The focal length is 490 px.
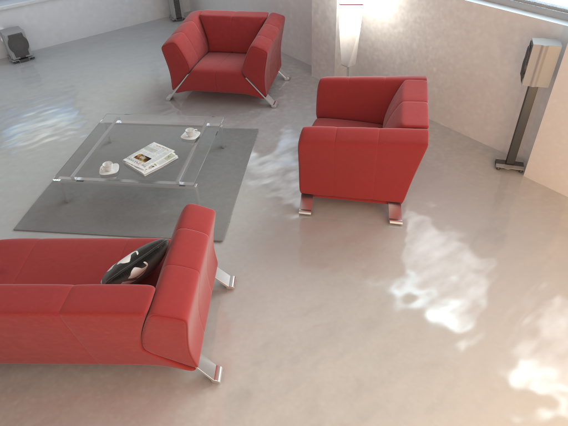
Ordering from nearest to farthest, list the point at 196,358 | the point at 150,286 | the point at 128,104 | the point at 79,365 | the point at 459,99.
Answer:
the point at 150,286
the point at 196,358
the point at 79,365
the point at 459,99
the point at 128,104

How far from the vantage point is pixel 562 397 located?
2.66 m

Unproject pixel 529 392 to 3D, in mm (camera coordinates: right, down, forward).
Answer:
(1342, 984, 2689)

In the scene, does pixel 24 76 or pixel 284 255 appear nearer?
pixel 284 255

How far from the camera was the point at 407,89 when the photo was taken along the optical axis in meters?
3.97

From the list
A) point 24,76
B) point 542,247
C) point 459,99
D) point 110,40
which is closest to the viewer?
point 542,247

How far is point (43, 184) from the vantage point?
14.4 ft

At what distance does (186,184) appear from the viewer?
3.81m

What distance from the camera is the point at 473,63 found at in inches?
173

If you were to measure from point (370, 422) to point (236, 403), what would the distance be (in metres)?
0.73

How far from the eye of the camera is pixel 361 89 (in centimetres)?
423

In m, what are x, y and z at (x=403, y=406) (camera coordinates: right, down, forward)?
(0.65, 1.04, 2.65)

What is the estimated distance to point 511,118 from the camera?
434 cm

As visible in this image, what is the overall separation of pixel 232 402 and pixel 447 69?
3585 millimetres

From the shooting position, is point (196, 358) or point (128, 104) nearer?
point (196, 358)

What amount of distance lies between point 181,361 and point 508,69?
3.52 m

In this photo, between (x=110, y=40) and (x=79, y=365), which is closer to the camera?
(x=79, y=365)

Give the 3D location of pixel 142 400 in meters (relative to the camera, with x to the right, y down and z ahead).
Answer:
(-0.78, 1.04, 2.73)

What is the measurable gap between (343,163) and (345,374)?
1.54 m

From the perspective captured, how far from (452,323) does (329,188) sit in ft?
4.49

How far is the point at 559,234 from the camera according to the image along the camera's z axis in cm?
366

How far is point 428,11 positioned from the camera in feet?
14.9

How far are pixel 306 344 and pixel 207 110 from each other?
126 inches
